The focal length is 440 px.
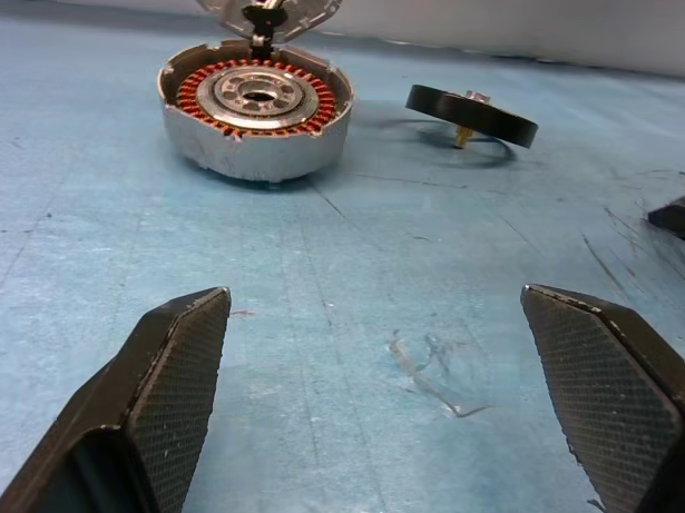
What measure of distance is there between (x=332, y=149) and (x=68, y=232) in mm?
117

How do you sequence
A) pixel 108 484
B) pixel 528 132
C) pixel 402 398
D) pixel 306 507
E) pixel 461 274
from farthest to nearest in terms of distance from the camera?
pixel 528 132, pixel 461 274, pixel 402 398, pixel 306 507, pixel 108 484

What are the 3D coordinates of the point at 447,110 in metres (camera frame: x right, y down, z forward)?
(0.056, -0.078, 0.236)

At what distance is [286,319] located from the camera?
6.10 inches

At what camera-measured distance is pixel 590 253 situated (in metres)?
0.213

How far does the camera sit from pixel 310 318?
157 mm

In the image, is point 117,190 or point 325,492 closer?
point 325,492

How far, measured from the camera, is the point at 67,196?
0.183 meters

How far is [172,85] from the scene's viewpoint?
0.207m

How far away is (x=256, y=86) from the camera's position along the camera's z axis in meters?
0.215

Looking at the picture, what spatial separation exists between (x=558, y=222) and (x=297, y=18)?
17.5 centimetres

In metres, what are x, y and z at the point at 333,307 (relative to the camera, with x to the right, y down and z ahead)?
(-0.003, 0.019, 0.163)

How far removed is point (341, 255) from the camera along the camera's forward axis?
0.602 feet

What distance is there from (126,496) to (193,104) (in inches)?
7.04

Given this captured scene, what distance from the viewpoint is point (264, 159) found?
194 millimetres

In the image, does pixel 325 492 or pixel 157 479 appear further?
pixel 325 492

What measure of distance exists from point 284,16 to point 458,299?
170mm

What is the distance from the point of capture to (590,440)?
0.079 meters

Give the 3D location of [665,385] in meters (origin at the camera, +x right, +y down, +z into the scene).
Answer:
(0.046, 0.018, 0.061)

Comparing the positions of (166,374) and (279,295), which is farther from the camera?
(279,295)

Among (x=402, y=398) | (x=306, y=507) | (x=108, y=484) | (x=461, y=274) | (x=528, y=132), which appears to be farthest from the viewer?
(x=528, y=132)

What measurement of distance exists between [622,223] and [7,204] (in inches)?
11.61
